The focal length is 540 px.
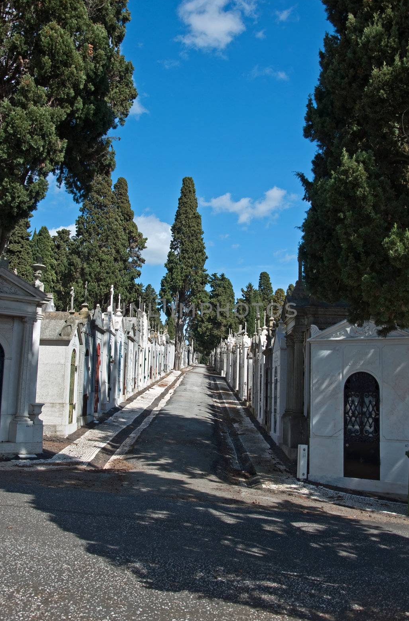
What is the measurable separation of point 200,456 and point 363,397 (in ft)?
14.8

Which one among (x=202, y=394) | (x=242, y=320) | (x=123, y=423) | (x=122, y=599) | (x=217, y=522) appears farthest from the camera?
(x=242, y=320)

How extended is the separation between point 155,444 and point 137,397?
14908mm

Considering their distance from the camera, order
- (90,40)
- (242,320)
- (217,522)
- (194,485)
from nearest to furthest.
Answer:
(217,522) < (194,485) < (90,40) < (242,320)

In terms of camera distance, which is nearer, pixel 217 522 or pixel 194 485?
pixel 217 522

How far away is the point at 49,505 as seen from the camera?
695 cm

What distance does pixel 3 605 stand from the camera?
3.86 meters

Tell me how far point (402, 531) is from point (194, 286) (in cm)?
4482

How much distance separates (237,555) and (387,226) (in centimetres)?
519

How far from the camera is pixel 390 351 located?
10.8 metres

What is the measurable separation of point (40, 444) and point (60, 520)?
21.4 feet

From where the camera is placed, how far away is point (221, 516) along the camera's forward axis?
6994 mm

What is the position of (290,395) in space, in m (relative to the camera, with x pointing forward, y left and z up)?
(13.64, -2.16, -2.14)

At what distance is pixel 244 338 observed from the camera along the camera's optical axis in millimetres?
35171

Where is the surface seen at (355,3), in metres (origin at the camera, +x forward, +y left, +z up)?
(8.72, -2.43, 4.94)

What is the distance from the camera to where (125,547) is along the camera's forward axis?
5.24 metres

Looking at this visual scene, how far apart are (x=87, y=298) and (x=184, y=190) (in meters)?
17.2

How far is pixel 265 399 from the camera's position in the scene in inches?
796

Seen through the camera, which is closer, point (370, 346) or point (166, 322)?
point (370, 346)

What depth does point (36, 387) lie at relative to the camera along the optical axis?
1460 cm

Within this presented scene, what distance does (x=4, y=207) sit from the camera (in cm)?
1177

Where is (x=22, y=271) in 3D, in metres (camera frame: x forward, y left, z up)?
(38.15, 12.81, 2.75)

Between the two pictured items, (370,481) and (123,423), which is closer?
(370,481)
